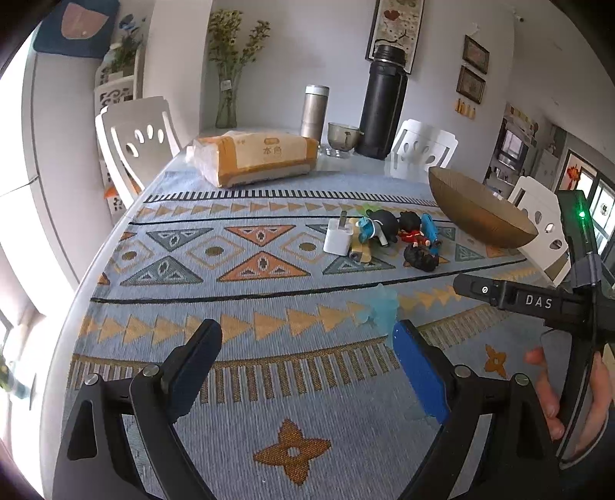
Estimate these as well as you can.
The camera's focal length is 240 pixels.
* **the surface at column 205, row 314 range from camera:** 16.8 centimeters
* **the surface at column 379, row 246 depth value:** 27.9 centimeters
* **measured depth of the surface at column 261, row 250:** 24.0 centimeters
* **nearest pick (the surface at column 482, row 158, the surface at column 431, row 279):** the surface at column 431, row 279
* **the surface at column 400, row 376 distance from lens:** 14.8 centimeters
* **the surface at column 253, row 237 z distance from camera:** 25.7 centimeters
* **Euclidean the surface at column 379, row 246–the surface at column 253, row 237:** 15.0 centimeters
